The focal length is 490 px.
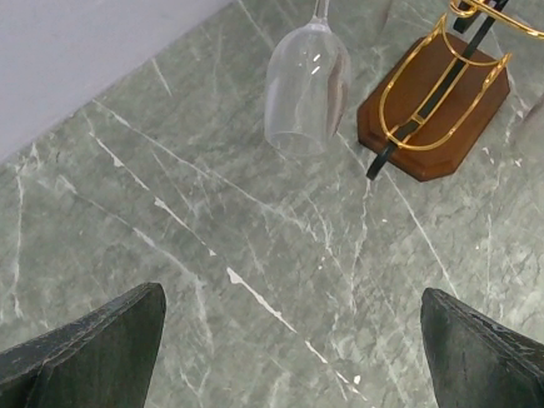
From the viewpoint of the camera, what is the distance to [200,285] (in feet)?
1.69

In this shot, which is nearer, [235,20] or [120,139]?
[120,139]

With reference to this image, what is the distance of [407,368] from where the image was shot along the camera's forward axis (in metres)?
0.48

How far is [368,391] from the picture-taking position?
18.48 inches

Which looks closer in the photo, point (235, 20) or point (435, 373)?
point (435, 373)

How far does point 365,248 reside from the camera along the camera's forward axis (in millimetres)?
534

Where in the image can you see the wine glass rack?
(435, 109)

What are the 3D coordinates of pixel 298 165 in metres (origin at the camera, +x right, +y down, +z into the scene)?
(0.031, -0.044, 0.578)

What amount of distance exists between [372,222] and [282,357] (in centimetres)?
18.0

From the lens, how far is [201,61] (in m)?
0.64

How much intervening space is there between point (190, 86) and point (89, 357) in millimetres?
557

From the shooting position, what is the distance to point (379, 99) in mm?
601

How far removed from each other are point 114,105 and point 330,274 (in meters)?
0.33

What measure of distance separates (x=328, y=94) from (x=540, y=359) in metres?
0.33

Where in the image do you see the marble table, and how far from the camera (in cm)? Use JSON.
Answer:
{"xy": [211, 346], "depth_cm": 48.7}

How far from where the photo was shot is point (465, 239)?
1.772 feet

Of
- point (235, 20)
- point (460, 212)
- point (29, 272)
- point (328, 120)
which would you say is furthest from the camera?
point (235, 20)

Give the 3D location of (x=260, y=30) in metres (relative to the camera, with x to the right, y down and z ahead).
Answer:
(-0.014, -0.229, 0.666)

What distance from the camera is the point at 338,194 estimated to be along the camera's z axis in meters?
0.56
